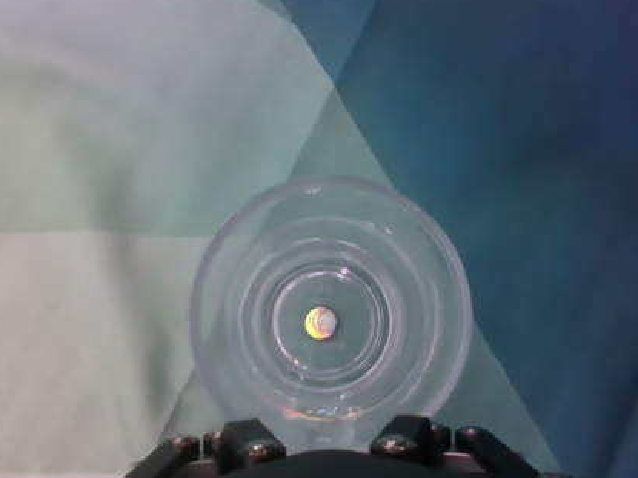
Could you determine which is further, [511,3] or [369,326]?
[511,3]

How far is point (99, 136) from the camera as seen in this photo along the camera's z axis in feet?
1.174

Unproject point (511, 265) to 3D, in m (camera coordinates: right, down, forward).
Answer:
(0.098, 0.013, 0.351)

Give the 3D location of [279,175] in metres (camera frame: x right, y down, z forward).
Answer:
(-0.020, -0.032, 0.356)

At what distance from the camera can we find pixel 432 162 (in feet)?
1.176

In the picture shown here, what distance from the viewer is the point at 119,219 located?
351 mm

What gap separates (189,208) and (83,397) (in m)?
0.104

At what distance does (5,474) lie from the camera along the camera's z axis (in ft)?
1.088

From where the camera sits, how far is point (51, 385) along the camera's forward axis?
0.338 metres

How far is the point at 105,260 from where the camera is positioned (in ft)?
1.142

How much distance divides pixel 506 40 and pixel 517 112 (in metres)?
0.040

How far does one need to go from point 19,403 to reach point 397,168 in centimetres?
21.7

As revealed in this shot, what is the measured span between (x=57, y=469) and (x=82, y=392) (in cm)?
3.6

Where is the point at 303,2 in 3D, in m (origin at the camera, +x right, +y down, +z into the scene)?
(-0.008, -0.126, 0.371)

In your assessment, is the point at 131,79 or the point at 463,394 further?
the point at 131,79

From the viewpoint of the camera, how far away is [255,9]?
37.0 cm

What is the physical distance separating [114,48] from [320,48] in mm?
107

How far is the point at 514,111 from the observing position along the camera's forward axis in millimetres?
363

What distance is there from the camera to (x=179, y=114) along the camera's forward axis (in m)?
0.360

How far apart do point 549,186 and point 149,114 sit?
210mm

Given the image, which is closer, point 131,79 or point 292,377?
point 292,377
